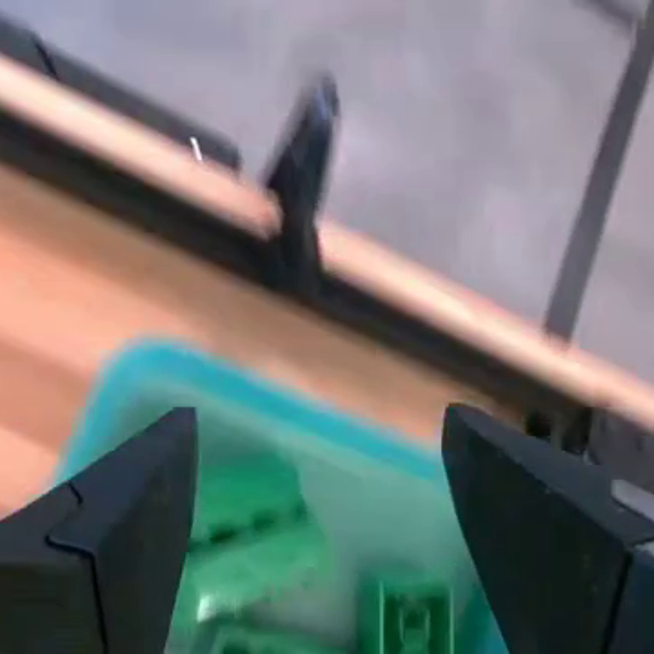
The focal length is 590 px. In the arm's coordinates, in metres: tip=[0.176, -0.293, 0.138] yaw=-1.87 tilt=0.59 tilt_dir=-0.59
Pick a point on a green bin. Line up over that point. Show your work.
Green bin: pixel (278, 491)
Going straight down, the gripper lands at: (231, 439)
Gap right in the image ≈ 0.012 m
Gap up in the image ≈ -0.018 m
Image right, in the arm's axes = (cos(yaw), sin(yaw)) = (cos(-1.87), sin(-1.87)) = (-0.295, -0.956)
Image up, in the arm's axes = (-sin(yaw), cos(yaw)) = (0.956, -0.295)
Move = gap right * image right + gap up * image up = 0.012 * (-0.295, -0.956) + (-0.018) * (0.956, -0.295) = (-0.021, -0.006) m
New position = tip + move = (0.176, -0.293) + (-0.021, -0.006) = (0.155, -0.299) m
Distance to move = sqrt((-0.021)^2 + (-0.006)^2) = 0.022 m
Lined up before moving (within 0.02 m)? 0.022 >= 0.02, so no
